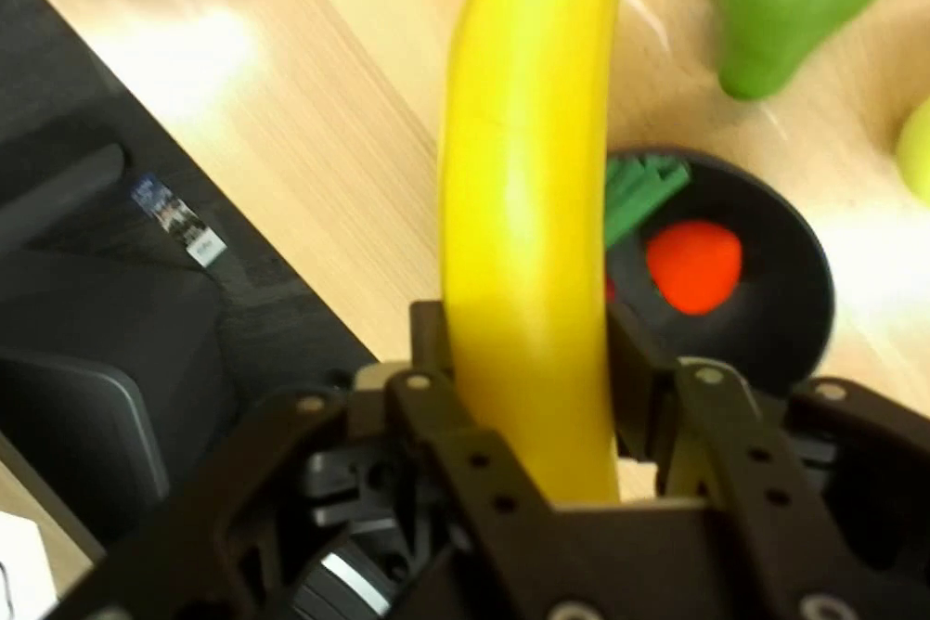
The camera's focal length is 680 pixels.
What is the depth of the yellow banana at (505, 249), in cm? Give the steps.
True span ≈ 3.5 cm
Edges: (440, 249), (603, 249)
Apparent span = 603 - 440 = 163 px
Depth = focal length · true span / apparent span = 680 · 3.5 / 163 = 14.6 cm
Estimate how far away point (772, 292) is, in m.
0.346
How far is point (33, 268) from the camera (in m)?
1.471
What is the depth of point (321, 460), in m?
0.115
